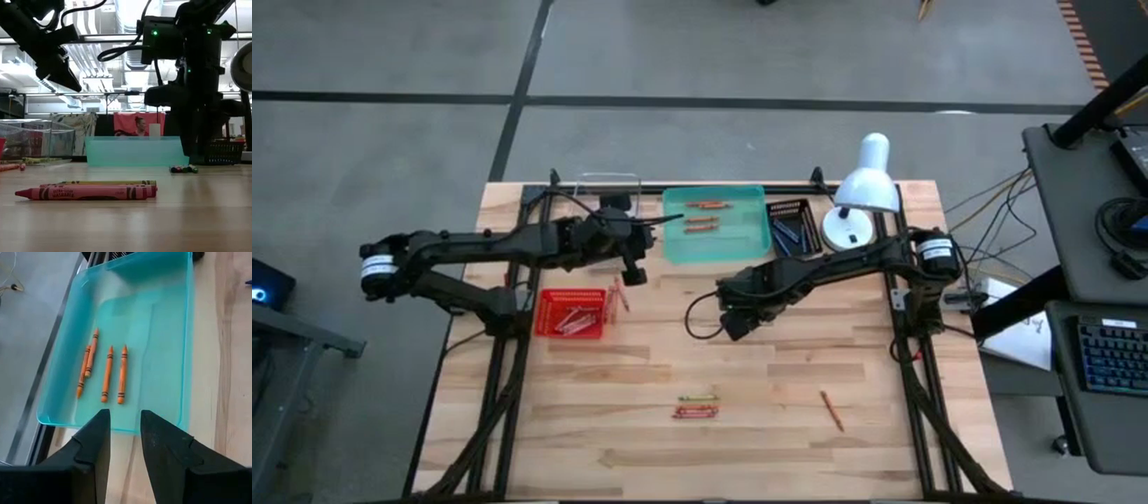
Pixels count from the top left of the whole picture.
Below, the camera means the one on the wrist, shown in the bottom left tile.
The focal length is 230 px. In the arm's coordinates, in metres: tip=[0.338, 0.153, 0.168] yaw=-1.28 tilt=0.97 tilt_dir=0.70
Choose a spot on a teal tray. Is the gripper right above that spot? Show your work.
Teal tray: pixel (173, 343)
Where the gripper would land: (197, 466)
Error right in the image: about -0.001 m
Error up in the image: about 0.158 m
Image right, in the arm's axes = (cos(yaw), sin(yaw)) = (cos(-1.28), sin(-1.28)) = (0.287, -0.958)
Image up, in the arm's axes = (-sin(yaw), cos(yaw)) = (0.958, 0.287)
Move = error right * image right + error up * image up = -0.001 * (0.287, -0.958) + 0.158 * (0.958, 0.287) = (0.151, 0.046) m
Goal = tip + move = (0.338, 0.153) + (0.151, 0.046) = (0.489, 0.199) m
Length of the move = sqrt(0.151^2 + 0.046^2) = 0.158 m
Lined up (within 0.02 m)? 0.158 >= 0.02, so no
